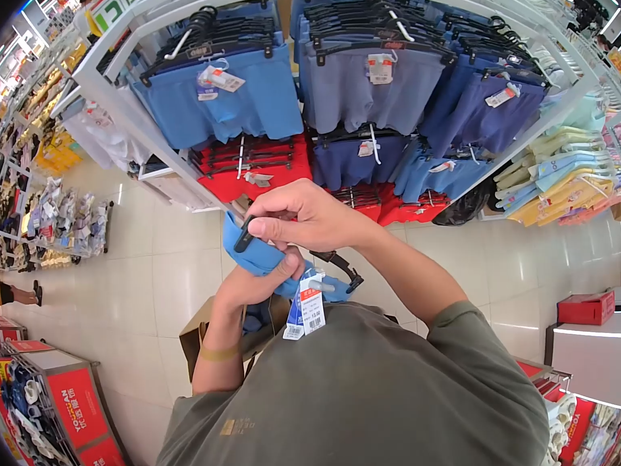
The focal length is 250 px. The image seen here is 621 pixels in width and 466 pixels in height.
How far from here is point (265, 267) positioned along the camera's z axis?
0.976 feet

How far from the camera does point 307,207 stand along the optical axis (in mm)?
245

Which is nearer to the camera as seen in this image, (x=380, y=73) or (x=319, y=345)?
(x=319, y=345)

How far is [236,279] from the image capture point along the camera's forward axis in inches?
12.52

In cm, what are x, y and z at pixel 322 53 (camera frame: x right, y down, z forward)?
(1.4, -29.7, 32.9)

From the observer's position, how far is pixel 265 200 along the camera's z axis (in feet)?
0.82

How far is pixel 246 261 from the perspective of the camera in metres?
0.28

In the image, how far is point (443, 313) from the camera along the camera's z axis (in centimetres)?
30.0

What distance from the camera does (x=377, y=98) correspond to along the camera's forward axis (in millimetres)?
522

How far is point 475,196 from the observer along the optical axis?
119.0cm

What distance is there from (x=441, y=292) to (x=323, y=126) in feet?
1.61

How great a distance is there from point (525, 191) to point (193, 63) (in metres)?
1.31

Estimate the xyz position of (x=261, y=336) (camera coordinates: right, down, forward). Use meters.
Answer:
(-0.134, 0.278, 0.618)

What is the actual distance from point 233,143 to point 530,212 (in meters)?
1.37

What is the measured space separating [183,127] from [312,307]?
0.53 meters

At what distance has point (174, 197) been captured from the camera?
3.110 feet

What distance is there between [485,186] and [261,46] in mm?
1324

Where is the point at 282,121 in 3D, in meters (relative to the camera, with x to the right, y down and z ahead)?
(-0.070, -0.270, 0.553)

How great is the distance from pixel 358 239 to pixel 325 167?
25.54 inches
